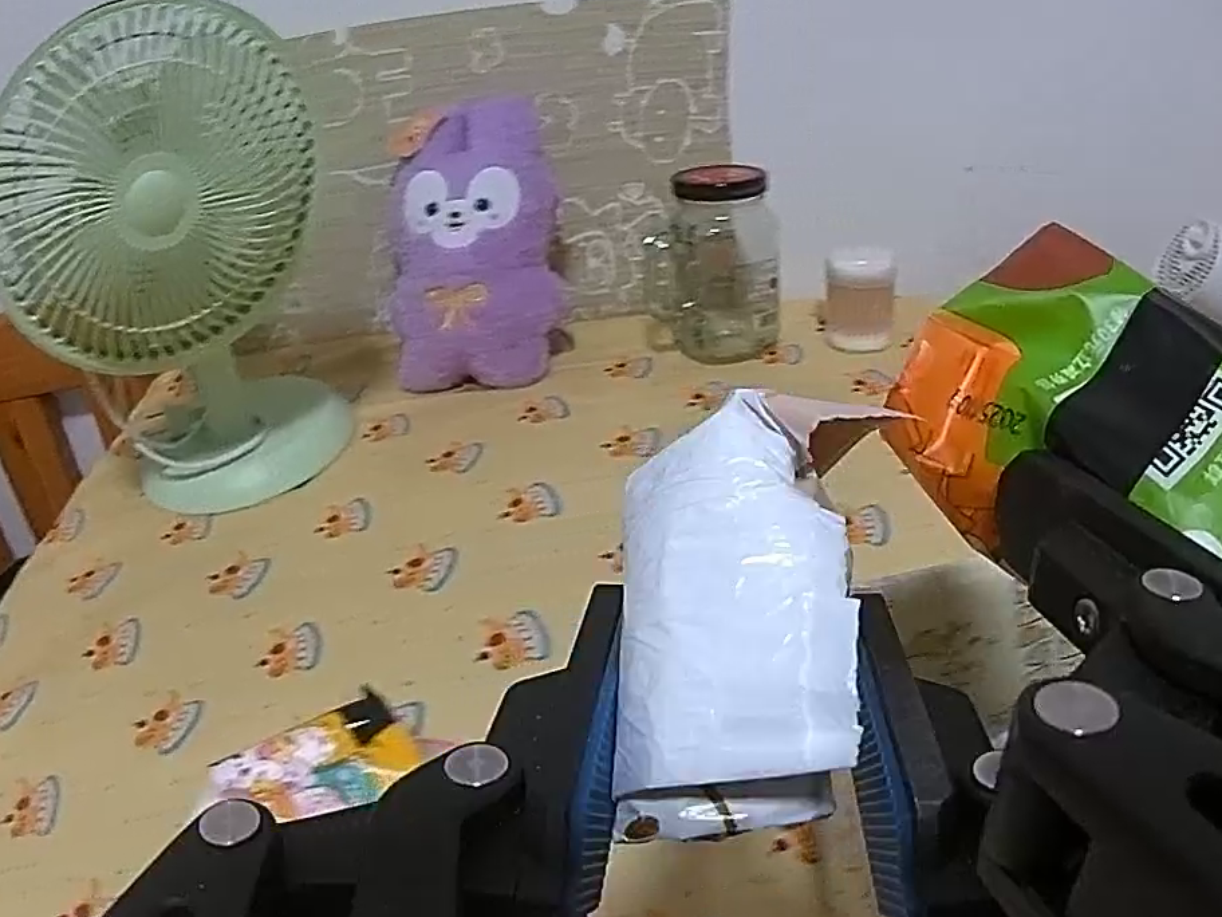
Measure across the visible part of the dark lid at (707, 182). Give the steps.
Physical size ≈ 7.0 cm
Edge pixels: (670, 182), (767, 182)
Apparent size = 767 - 670 = 97 px
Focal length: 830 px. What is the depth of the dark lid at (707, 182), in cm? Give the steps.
Distance = focal length * physical size / apparent size = 830 * 7.0 / 97 = 59.9 cm
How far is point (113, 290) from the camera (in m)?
0.35
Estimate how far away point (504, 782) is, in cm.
6.9
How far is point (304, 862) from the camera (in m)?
0.06
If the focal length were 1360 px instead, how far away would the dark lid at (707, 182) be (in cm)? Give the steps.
Distance = focal length * physical size / apparent size = 1360 * 7.0 / 97 = 98.1 cm
